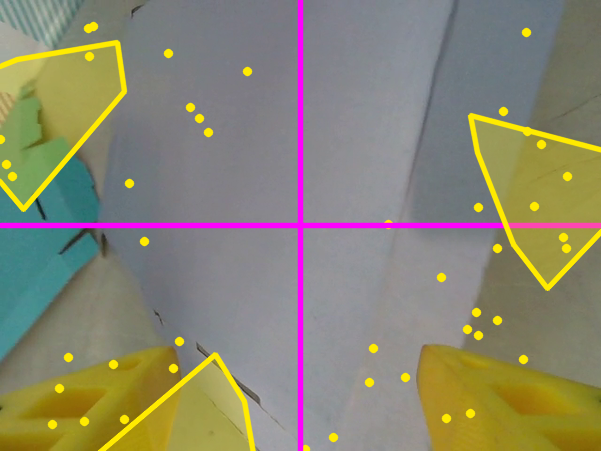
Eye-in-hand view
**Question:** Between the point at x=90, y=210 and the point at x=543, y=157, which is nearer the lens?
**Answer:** The point at x=543, y=157 is nearer.

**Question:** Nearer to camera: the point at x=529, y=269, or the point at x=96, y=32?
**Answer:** The point at x=529, y=269 is the nearer one.

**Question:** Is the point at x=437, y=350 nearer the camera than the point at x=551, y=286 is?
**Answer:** yes

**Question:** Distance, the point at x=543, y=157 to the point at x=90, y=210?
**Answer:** Roughly 37.2 centimeters in a straight line.

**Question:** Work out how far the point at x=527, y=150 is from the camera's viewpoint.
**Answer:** Depth: 17.7 centimeters.

